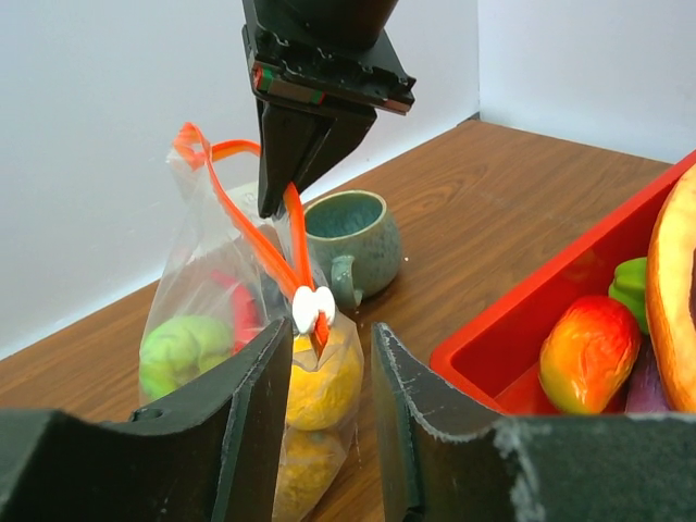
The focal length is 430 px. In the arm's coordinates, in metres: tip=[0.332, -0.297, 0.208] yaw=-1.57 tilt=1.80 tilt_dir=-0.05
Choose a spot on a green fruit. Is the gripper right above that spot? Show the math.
Green fruit: pixel (626, 288)
Spot straight below the gripper: below the image
Gap right in the image ≈ 0.196 m
Gap up in the image ≈ 0.150 m
Image right, in the arm's axes = (cos(yaw), sin(yaw)) = (cos(-1.57), sin(-1.57)) = (0.001, -1.000)
Image up, in the arm's axes = (-sin(yaw), cos(yaw)) = (1.000, 0.001)
Move = gap right × image right + gap up × image up = 0.196 × (0.001, -1.000) + 0.150 × (1.000, 0.001) = (0.150, -0.196) m
Goal = tip + move = (0.332, -0.297) + (0.150, -0.196) = (0.482, -0.493) m
Length of the move = √(0.150² + (-0.196)²) = 0.247 m
Lined up (within 0.02 m)? 0.247 ≥ 0.02, so no
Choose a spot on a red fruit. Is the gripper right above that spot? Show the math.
Red fruit: pixel (591, 348)
Spot straight below the gripper: below the image
Gap right in the image ≈ 0.141 m
Gap up in the image ≈ 0.090 m
Image right, in the arm's axes = (cos(yaw), sin(yaw)) = (cos(-1.57), sin(-1.57)) = (0.001, -1.000)
Image up, in the arm's axes = (-sin(yaw), cos(yaw)) = (1.000, 0.001)
Move = gap right × image right + gap up × image up = 0.141 × (0.001, -1.000) + 0.090 × (1.000, 0.001) = (0.090, -0.141) m
Goal = tip + move = (0.332, -0.297) + (0.090, -0.141) = (0.422, -0.438) m
Length of the move = √(0.090² + (-0.141)²) = 0.167 m
Lined up (within 0.02 m)? 0.167 ≥ 0.02, so no
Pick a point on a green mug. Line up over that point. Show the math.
Green mug: pixel (353, 238)
Spot straight below the gripper: below the image
Gap right in the image ≈ -0.013 m
Gap up in the image ≈ 0.229 m
Image right, in the arm's axes = (cos(yaw), sin(yaw)) = (cos(-1.57), sin(-1.57)) = (0.001, -1.000)
Image up, in the arm's axes = (-sin(yaw), cos(yaw)) = (1.000, 0.001)
Move = gap right × image right + gap up × image up = -0.013 × (0.001, -1.000) + 0.229 × (1.000, 0.001) = (0.229, 0.013) m
Goal = tip + move = (0.332, -0.297) + (0.229, 0.013) = (0.561, -0.284) m
Length of the move = √(0.229² + 0.013²) = 0.229 m
Lined up before moving (within 0.02 m)? 0.229 ≥ 0.02, so no
